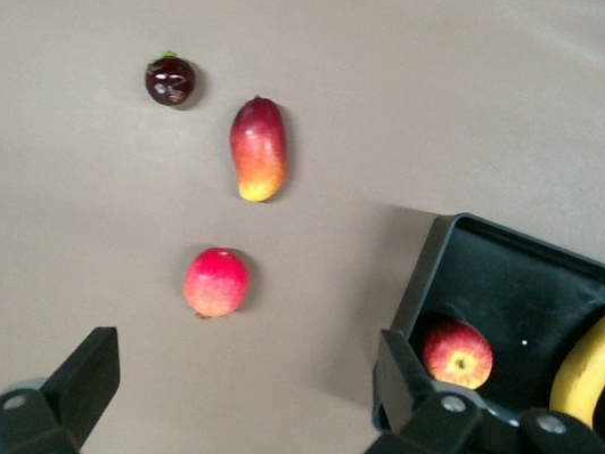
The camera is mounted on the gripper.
To bring the tool in line with the small dark fruit at (170, 74), nudge it left.
Taken left-right from the claw, the apple at (456, 354) is located 20.1 cm to the right.
Relative to my fingers, the round red fruit at (215, 283) is on my left.
Ignoring sideways offset, the apple at (456, 354) is ahead of the fingertips along the gripper's axis by 29.0 cm.
The gripper, to aim squarely at the small dark fruit at (170, 74), must move in the image up.
Moving straight along its axis, the tool tip reaches the level of the round red fruit at (215, 283) after 33.1 cm.
To line up on the apple at (456, 354), the camera view shows the gripper should go down.
